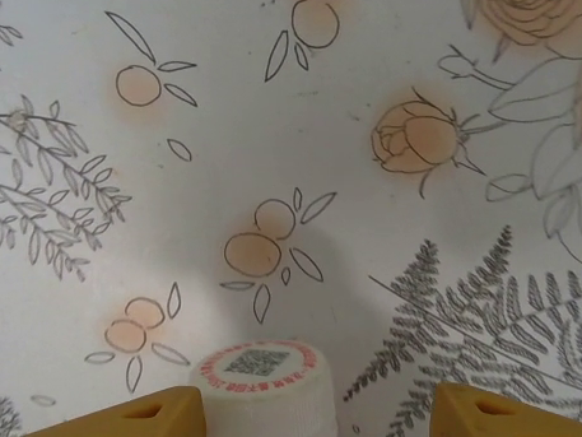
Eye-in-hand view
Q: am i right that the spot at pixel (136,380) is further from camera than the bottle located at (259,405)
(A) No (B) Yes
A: (B)
